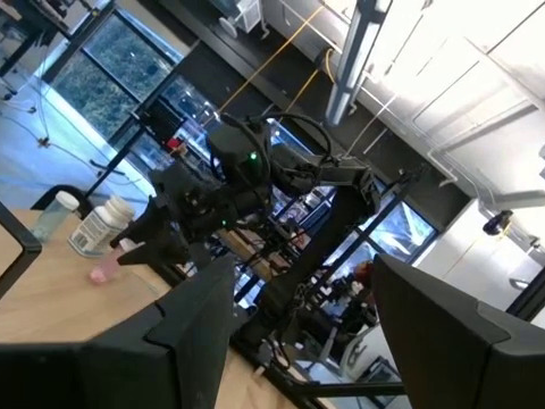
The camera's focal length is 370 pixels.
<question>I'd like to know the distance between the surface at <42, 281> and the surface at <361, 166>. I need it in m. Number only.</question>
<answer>0.50</answer>
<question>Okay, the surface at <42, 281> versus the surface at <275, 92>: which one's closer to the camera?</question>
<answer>surface at <42, 281></answer>
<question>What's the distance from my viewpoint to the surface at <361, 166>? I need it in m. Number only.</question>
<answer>0.64</answer>
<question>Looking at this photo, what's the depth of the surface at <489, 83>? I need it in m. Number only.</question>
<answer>2.90</answer>
